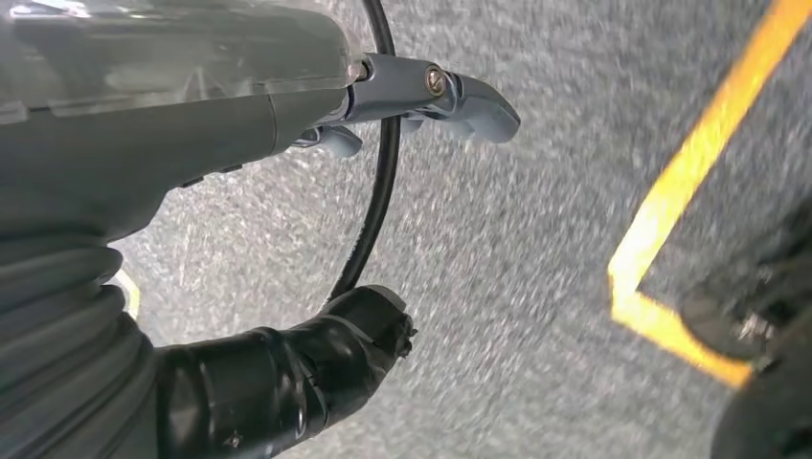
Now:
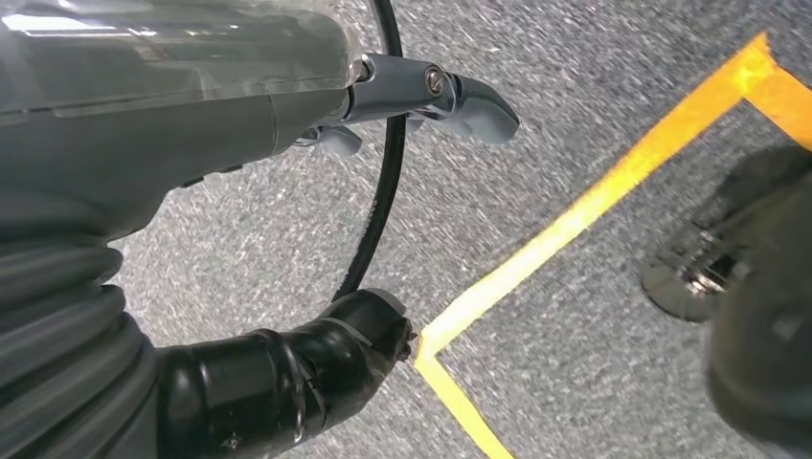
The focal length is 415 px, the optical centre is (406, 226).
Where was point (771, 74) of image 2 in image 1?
out of view
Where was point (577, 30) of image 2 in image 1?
out of view
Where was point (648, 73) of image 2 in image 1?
out of view
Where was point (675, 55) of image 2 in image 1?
out of view
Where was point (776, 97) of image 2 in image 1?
out of view
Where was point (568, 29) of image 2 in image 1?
out of view
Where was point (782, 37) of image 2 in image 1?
out of view
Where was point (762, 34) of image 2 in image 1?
out of view
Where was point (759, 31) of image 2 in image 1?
out of view
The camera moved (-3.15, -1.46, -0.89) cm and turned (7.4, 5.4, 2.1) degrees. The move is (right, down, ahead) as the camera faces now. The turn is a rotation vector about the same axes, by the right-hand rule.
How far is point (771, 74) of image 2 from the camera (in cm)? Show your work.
Match in image 1: out of view, so can't triangulate
Depth by eye ≈ 64.1 cm
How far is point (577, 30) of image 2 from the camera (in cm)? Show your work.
Match in image 1: out of view, so can't triangulate
Depth by eye ≈ 71.9 cm
